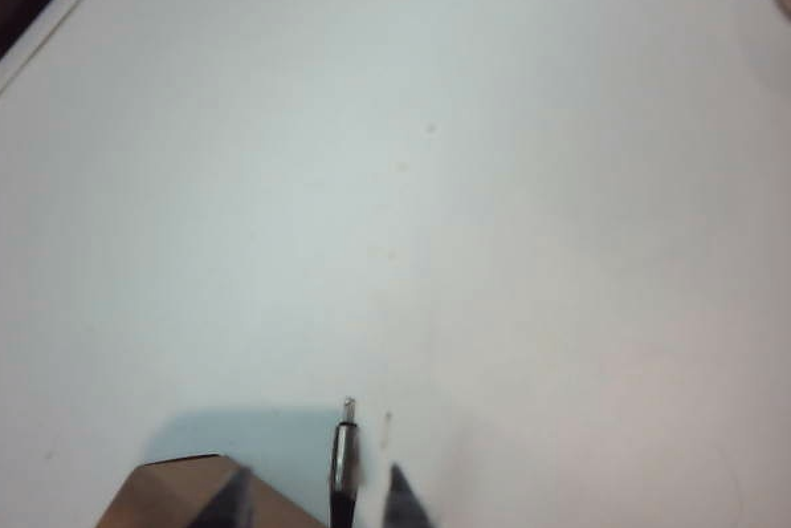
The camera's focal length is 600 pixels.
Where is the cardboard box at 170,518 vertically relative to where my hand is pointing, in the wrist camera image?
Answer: down: 71 millimetres
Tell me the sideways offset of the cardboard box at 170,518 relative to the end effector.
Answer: left: 50 millimetres
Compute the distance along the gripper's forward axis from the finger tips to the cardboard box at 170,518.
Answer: 48 millimetres
